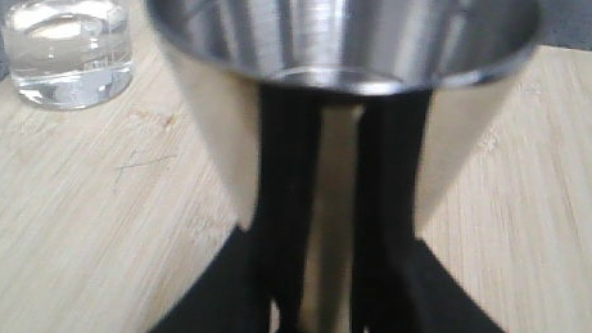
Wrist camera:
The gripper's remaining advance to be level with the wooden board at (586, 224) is 82mm.
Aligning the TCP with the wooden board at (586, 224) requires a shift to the right.
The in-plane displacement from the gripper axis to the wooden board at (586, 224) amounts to 88mm to the right and 48mm down.
